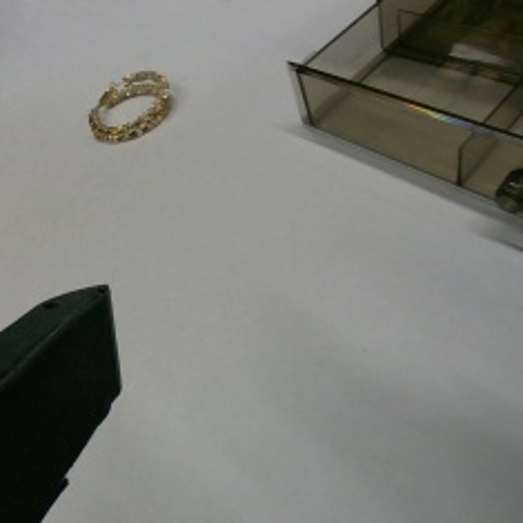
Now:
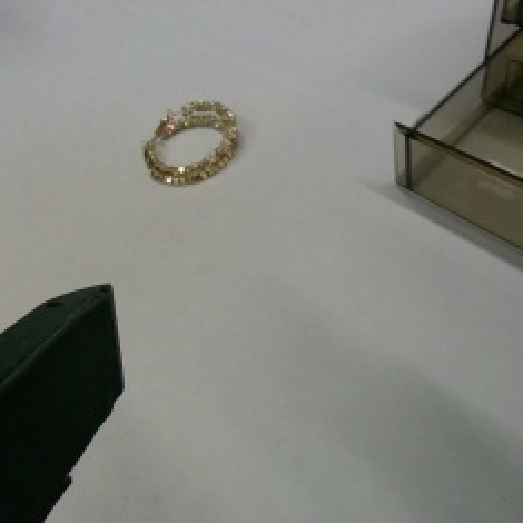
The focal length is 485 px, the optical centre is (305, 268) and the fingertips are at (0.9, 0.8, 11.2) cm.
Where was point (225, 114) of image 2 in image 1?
[160, 81]
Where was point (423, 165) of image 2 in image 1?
[326, 105]
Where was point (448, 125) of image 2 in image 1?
[345, 67]
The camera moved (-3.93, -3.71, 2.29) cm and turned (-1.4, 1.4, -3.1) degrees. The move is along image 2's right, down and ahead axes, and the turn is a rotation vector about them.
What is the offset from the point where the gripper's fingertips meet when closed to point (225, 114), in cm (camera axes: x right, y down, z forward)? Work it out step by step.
Match in image 1: (160, 81)
Lens distortion: small
With the camera's turn undone = (160, 81) rotated by (1.4, -1.4, 3.1) degrees = (156, 58)
Shift in x = 156 − 225 = -69 px
Pixels from centre = 156 − 305 = -149 px
Depth = (focal length × move right − pixels from centre × move ahead) ÷ shift = (485 × (-3.93) − (-149) × 2.29) ÷ (-69) = (-1906.05 − (-341.21)) ÷ (-69) = -1564.84 ÷ (-69) = 22.7 cm
Right of the camera = (x − centre x) × depth ÷ focal length = (225 − 305) × 22.7 ÷ 485 = -3.7 cm
Down from the camera = (y − centre y) × depth ÷ focal length = (114 − 268) × 22.7 ÷ 485 = -7.2 cm
Offset = (right, down, depth) − fingertips = (-3.7, -7.2, 22.7) − (0.9, 0.8, 11.2) = (-4.6, -8.0, 11.5) cm
Is that point where the fingertips would close? no
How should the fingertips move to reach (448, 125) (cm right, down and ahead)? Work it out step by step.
Match in image 1: (345, 67)
Lens distortion: small
With the camera's turn undone = (345, 67) rotated by (1.4, -1.4, 3.1) degrees = (345, 56)
Shift in x = 345 − 448 = -103 px
Pixels from centre = 345 − 305 = 40 px
Depth = (focal length × move right − pixels from centre × move ahead) ÷ shift = (485 × (-3.93) − 40 × 2.29) ÷ (-103) = (-1906.05 − 91.6) ÷ (-103) = -1997.65 ÷ (-103) = 19.4 cm
Right of the camera = (x − centre x) × depth ÷ focal length = (448 − 305) × 19.4 ÷ 485 = 5.7 cm
Down from the camera = (y − centre y) × depth ÷ focal length = (125 − 268) × 19.4 ÷ 485 = -5.7 cm
Offset = (right, down, depth) − fingertips = (5.7, -5.7, 19.4) − (0.9, 0.8, 11.2) = (4.8, -6.5, 8.2) cm
Is that point where the fingertips would close? no
